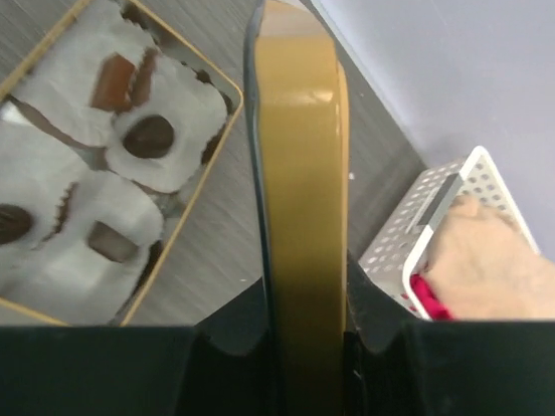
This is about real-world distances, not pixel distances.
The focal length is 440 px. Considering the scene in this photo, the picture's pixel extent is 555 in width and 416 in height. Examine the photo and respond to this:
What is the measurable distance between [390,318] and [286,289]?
0.089 feet

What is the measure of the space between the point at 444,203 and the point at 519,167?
142mm

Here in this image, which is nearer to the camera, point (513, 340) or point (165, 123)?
point (513, 340)

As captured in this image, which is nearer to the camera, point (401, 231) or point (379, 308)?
point (379, 308)

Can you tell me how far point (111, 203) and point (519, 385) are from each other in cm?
29.2

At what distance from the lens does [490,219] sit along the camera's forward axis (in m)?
0.45

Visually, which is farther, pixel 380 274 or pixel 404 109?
pixel 404 109

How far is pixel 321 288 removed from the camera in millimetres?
69

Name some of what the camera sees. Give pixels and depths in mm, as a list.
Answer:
- open tin [183, 52]: 320 mm
- gold lid [304, 158]: 59 mm
- tan cloth [490, 269]: 413 mm
- basket [425, 222]: 384 mm

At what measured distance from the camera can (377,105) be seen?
487 millimetres

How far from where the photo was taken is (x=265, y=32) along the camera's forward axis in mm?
63

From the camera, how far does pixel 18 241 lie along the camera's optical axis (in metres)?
0.26

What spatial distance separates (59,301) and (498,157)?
44.9 centimetres

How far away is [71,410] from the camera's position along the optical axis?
3.2 cm

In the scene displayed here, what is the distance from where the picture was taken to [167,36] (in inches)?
12.33

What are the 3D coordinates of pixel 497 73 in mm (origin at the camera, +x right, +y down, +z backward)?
(219, -134, -411)

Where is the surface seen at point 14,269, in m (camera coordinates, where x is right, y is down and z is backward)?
(-0.142, 0.034, -0.251)

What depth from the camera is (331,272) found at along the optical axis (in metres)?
0.07
